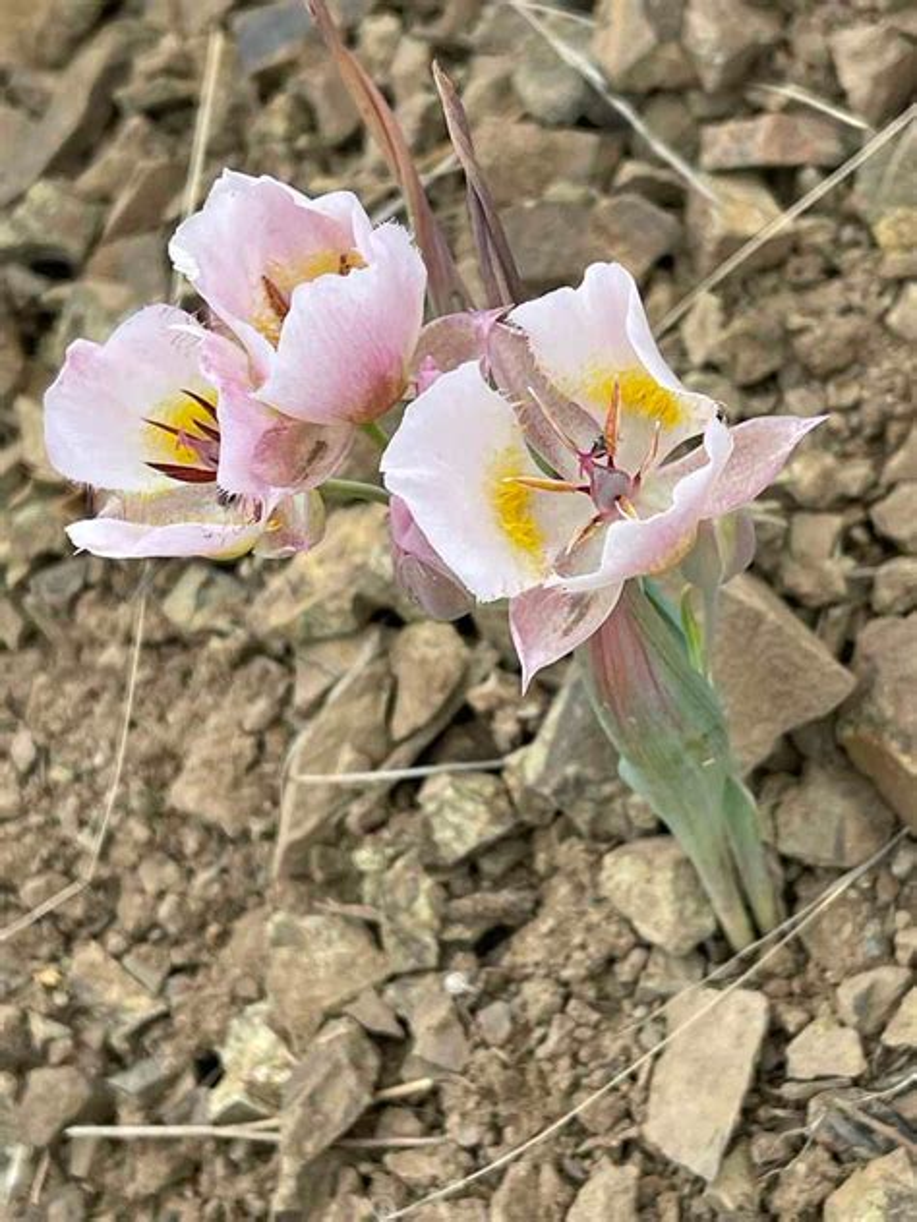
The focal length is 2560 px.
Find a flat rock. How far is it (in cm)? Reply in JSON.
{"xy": [770, 669], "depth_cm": 38.1}
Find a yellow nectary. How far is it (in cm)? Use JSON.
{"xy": [515, 503], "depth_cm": 30.6}
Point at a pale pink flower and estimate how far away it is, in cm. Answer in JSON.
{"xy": [585, 463], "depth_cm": 30.4}
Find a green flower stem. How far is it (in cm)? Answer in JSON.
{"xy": [680, 753], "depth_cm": 34.3}
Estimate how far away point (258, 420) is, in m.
0.294
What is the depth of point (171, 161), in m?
0.487
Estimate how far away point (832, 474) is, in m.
0.404
